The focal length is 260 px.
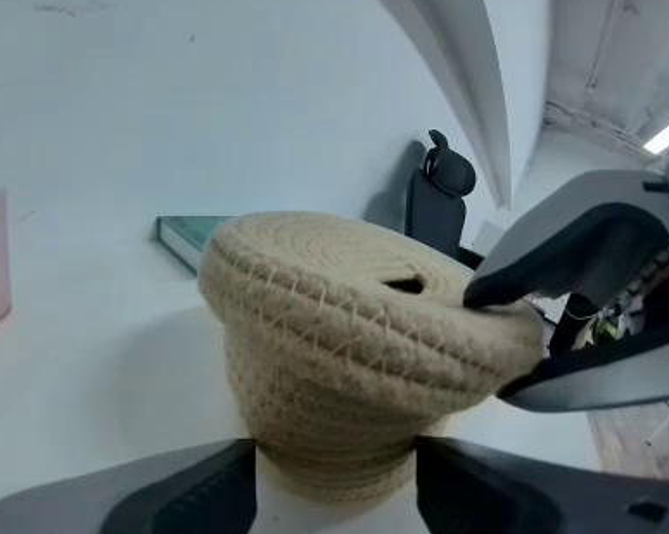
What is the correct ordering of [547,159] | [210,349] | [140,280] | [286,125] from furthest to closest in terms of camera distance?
[547,159]
[286,125]
[140,280]
[210,349]

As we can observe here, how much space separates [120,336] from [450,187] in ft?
3.299

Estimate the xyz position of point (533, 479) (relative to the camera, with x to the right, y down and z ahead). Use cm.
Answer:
(4.6, 4.7, 3.8)

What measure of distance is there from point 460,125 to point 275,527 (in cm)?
144.4

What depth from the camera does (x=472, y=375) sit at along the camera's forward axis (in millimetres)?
64

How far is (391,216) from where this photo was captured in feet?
3.074

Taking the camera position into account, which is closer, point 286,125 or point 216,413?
point 216,413

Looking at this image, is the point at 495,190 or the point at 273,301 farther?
the point at 495,190

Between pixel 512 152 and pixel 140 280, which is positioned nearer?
pixel 140 280

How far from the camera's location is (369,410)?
0.212 ft

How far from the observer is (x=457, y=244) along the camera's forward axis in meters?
1.082

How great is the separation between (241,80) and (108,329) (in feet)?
1.261

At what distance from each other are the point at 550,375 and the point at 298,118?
528 mm

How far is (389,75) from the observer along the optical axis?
603mm

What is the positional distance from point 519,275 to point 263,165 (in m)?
0.453

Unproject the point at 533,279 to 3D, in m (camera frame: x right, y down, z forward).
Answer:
(0.083, 0.003, 0.093)

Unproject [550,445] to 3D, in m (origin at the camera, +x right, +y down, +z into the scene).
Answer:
(0.214, 0.166, 0.172)

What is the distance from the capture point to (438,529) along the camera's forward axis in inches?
2.15

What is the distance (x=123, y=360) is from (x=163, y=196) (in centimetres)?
27.5

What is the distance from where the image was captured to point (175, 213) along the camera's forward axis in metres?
0.364

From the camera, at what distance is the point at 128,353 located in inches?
6.08

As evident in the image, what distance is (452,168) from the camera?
87.2 centimetres

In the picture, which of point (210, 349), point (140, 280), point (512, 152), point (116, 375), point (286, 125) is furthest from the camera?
point (512, 152)
